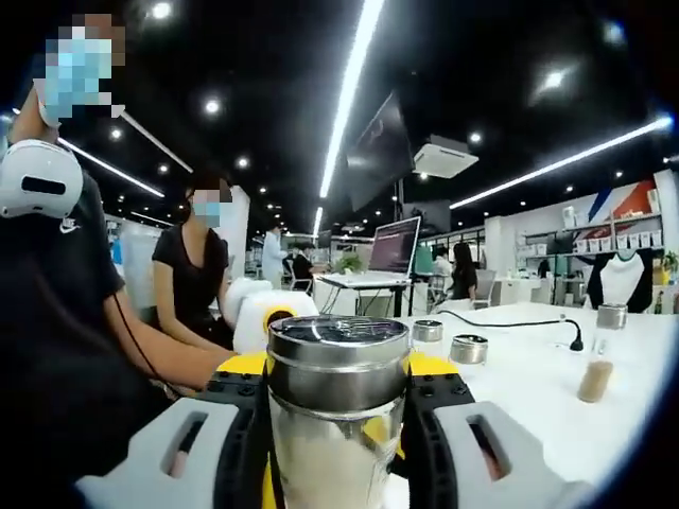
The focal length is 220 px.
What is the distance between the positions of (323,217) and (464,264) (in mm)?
4767

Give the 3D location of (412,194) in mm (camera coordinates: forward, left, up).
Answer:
(4952, -1763, 1409)

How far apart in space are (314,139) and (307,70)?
143.8 centimetres

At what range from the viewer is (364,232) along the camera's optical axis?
20.402 ft

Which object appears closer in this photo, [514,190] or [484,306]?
[484,306]

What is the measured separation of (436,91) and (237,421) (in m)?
2.97

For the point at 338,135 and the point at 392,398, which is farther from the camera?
the point at 338,135

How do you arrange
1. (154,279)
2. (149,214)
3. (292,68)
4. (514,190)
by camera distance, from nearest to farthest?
(154,279), (292,68), (514,190), (149,214)

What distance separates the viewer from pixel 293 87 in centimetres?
208.2

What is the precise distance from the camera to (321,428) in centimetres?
6.8

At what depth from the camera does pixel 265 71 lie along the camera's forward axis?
69.80 inches

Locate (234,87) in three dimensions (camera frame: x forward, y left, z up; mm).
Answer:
(1950, 1244, 2032)

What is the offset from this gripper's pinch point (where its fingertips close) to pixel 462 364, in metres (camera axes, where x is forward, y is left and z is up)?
(0.063, -0.121, -0.062)

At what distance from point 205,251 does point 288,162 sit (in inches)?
148.35

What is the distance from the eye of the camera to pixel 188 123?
2.43 metres

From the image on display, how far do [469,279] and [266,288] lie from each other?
238.6 centimetres

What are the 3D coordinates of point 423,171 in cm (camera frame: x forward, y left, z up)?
(334.4, -143.4, 137.9)

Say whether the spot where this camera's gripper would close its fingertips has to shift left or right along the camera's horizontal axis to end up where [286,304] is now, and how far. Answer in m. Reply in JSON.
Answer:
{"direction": "left", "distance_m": 0.047}

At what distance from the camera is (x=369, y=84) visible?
2.00 metres

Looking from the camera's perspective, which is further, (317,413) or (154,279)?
(154,279)

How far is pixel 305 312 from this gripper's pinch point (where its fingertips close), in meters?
0.05

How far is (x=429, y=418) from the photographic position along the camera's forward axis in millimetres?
51

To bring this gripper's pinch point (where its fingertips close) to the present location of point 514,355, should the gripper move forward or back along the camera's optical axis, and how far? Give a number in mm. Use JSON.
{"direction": "forward", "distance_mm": 174}

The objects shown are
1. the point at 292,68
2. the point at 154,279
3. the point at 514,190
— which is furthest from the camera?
the point at 514,190

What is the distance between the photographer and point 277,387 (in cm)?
7.6

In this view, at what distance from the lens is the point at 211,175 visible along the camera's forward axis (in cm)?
67.1

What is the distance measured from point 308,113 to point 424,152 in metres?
1.70
